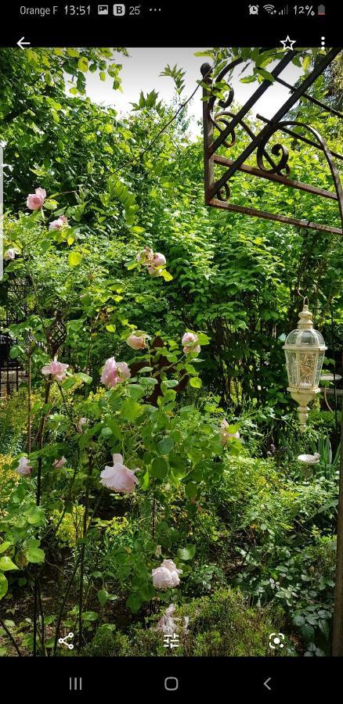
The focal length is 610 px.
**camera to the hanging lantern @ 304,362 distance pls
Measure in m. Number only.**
1.91

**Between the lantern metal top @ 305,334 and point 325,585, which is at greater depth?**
lantern metal top @ 305,334

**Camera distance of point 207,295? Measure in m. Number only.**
2.60

